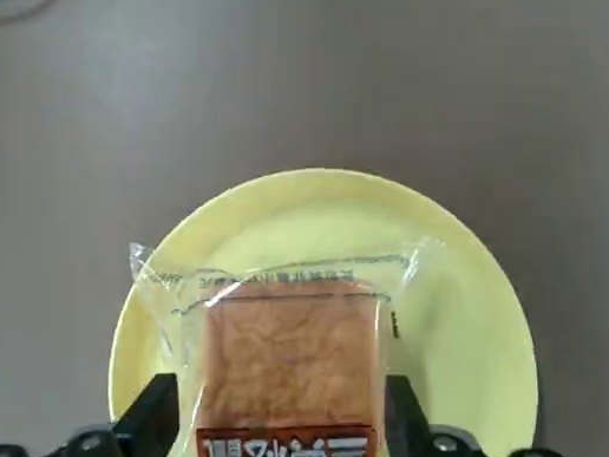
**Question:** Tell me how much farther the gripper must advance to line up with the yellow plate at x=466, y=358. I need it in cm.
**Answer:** 5.6cm.

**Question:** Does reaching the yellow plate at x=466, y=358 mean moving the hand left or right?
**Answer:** Right.

